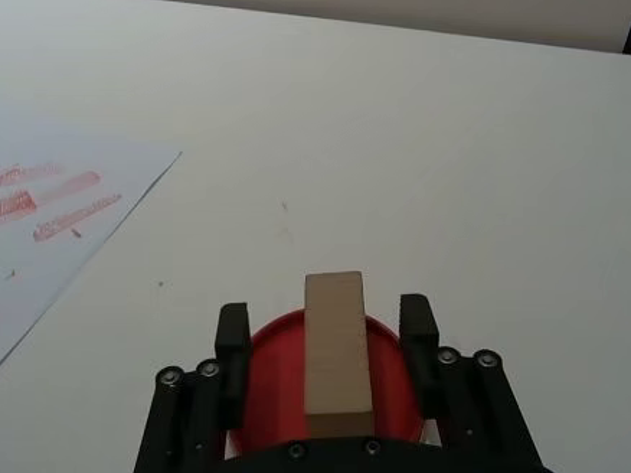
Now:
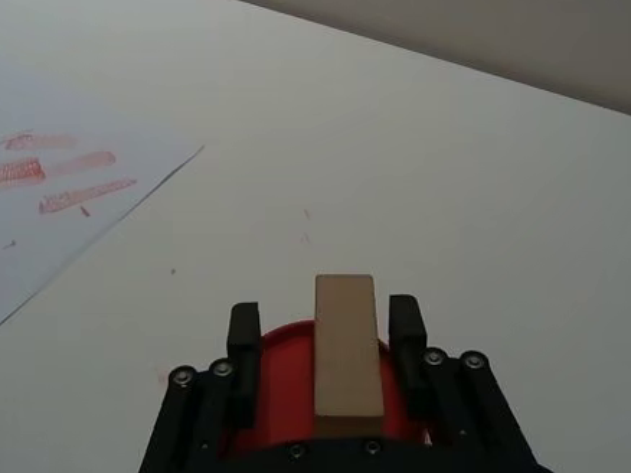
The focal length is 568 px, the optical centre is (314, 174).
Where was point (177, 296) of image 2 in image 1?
[172, 299]
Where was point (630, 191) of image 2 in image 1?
[605, 126]
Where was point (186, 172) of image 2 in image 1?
[168, 180]
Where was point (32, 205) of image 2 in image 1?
[27, 236]
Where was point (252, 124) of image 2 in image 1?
[227, 123]
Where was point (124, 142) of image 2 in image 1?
[107, 161]
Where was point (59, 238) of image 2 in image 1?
[56, 263]
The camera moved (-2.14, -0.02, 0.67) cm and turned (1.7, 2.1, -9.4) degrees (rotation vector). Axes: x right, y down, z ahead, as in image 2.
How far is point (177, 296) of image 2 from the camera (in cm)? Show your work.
Match in image 1: (172, 299)
Lens distortion: small
With the camera's turn undone = (172, 299) rotated by (-1.7, -2.1, 9.4) degrees = (128, 291)
Disparity in x = 128 − 177 = -49 px
Pixels from centre = 128 − 314 = -186 px
Depth = (focal length × move right − pixels from centre × move ahead) ÷ disparity = (568 × (-2.14) − (-186) × 0.67) ÷ (-49) = (-1215.52 − (-124.62)) ÷ (-49) = -1090.9 ÷ (-49) = 22.3 cm
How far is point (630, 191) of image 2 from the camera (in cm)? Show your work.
Match in image 1: (605, 126)
Lens distortion: small
With the camera's turn undone = (605, 126) rotated by (-1.7, -2.1, 9.4) degrees = (582, 189)
Disparity in x = 582 − 630 = -48 px
Pixels from centre = 582 − 314 = 268 px
Depth = (focal length × move right − pixels from centre × move ahead) ÷ disparity = (568 × (-2.14) − 268 × 0.67) ÷ (-48) = (-1215.52 − 179.56) ÷ (-48) = -1395.08 ÷ (-48) = 29.1 cm
